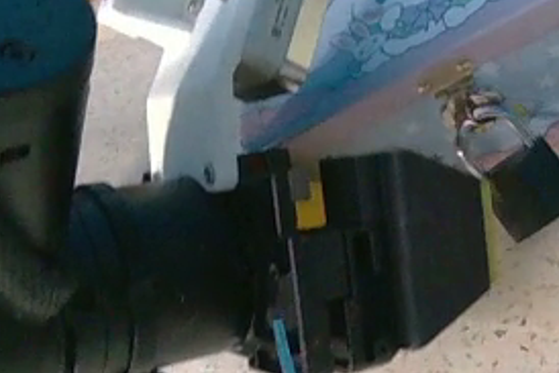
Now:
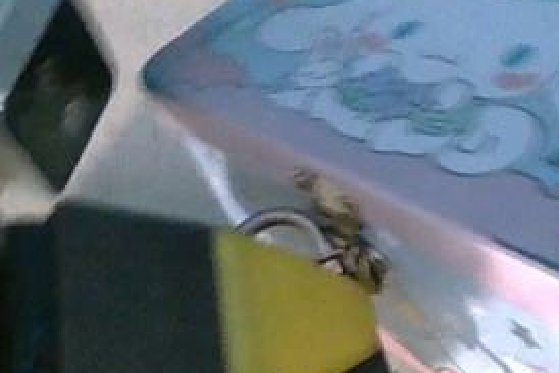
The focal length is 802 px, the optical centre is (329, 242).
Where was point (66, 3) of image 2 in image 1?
moved
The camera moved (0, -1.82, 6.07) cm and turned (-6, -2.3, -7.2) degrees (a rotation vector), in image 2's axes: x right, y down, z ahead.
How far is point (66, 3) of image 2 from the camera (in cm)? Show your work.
Match in image 1: it moved, so can't triangulate
Depth ≈ 19.3 cm
